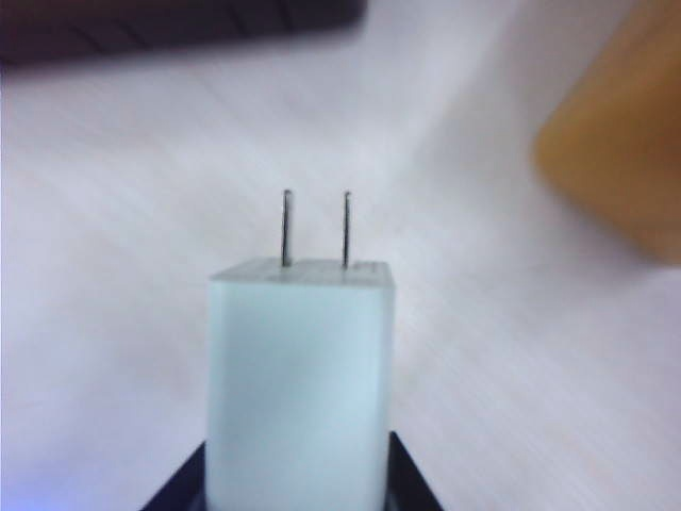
distance from the point at (228, 27) to the white charger near (300, 373) is roughly 94 mm
Between the point at (486, 133) and the white charger near (300, 373), the one that comes first in depth is the white charger near (300, 373).
The point at (228, 27) is at a depth of 126 mm.
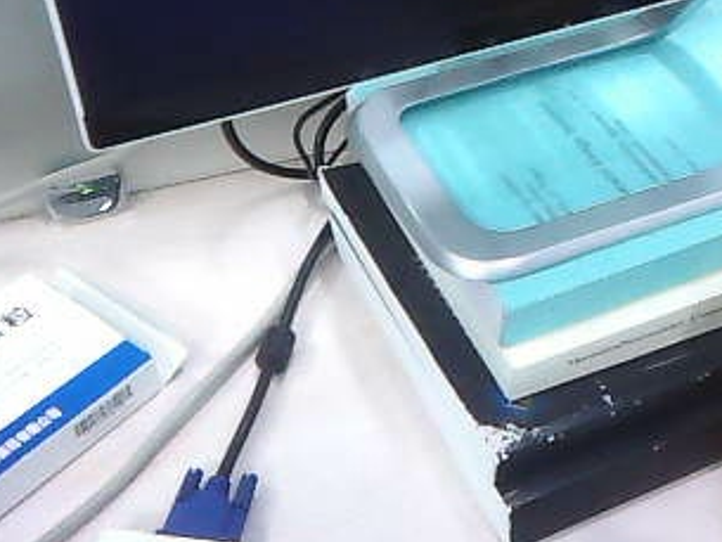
distance from the point at (443, 98) to the point at (517, 197) is roughly 83 mm
Between the point at (474, 84) and the point at (569, 22), the one that comes first in depth is the point at (569, 22).
The point at (443, 98) is at a depth of 536 mm.
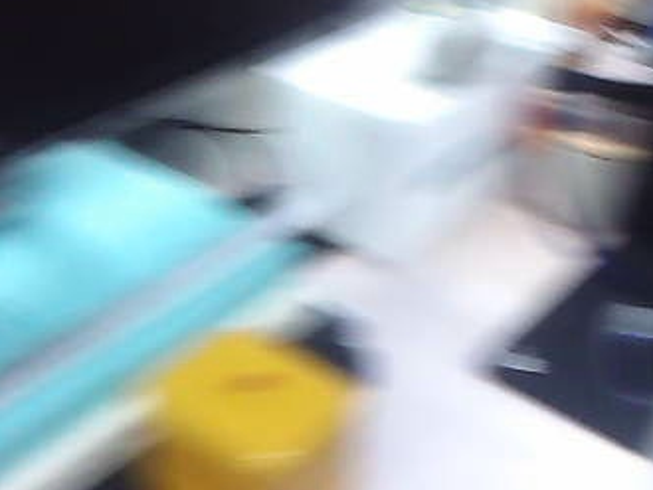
distance from the point at (238, 279) to the teal books near (16, 303) is roughly 112 mm
The point at (238, 279) is at a depth of 503 mm.
